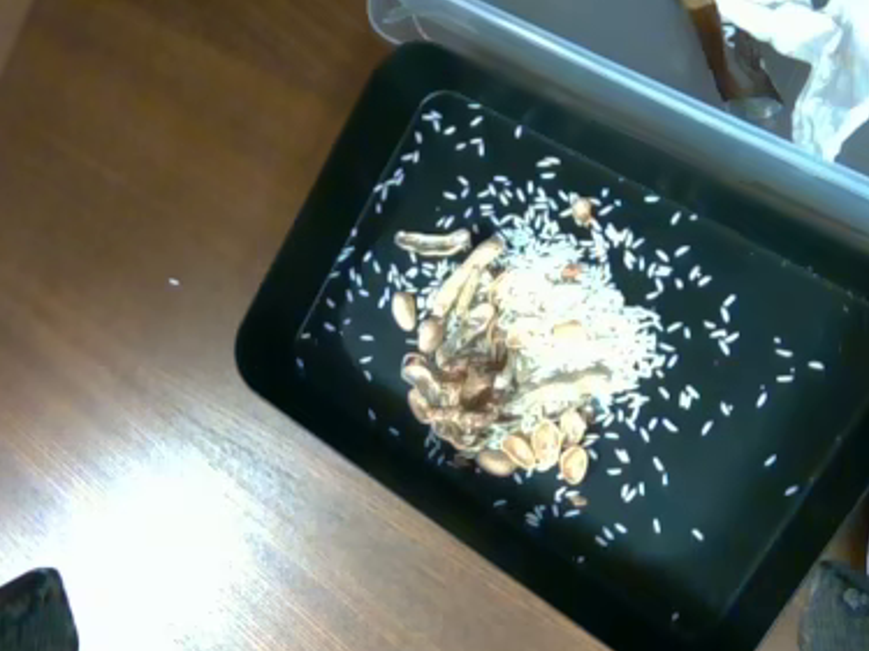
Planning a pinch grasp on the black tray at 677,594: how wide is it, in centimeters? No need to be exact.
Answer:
20 cm
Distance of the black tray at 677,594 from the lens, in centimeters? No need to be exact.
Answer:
34 cm
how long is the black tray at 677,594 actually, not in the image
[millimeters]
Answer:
281 mm
